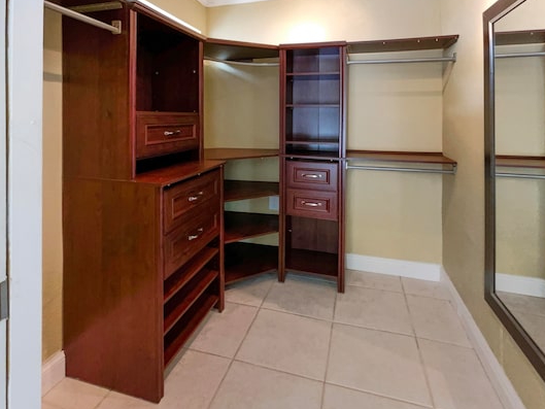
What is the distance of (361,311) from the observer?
256 cm

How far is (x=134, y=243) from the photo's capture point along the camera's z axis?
162 cm

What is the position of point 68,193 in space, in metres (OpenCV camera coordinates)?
(-0.98, -0.05, 1.69)

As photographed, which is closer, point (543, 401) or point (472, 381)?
point (543, 401)

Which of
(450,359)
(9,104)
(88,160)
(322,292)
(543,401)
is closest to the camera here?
(9,104)

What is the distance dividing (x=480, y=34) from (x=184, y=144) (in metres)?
1.79

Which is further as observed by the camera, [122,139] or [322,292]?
[322,292]

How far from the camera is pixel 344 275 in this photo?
2.87 meters

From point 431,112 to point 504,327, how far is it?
183 centimetres

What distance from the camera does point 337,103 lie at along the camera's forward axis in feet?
9.50

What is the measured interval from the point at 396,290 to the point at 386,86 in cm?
168

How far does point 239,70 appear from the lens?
129 inches

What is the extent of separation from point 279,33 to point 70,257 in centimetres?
255

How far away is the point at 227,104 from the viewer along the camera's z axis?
11.0ft

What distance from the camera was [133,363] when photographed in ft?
5.50

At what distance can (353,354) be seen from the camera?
6.76ft

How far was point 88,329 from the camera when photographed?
5.71 ft

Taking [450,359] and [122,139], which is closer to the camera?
[122,139]

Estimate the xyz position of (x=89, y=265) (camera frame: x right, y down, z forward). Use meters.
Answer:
(-0.89, 0.30, 1.70)

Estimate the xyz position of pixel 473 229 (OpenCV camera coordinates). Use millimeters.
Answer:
(1212, 152, 2211)

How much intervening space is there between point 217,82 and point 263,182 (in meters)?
1.02

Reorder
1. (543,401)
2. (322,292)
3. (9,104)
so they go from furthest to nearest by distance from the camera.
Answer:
(322,292) > (543,401) > (9,104)

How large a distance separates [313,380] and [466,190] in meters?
1.53
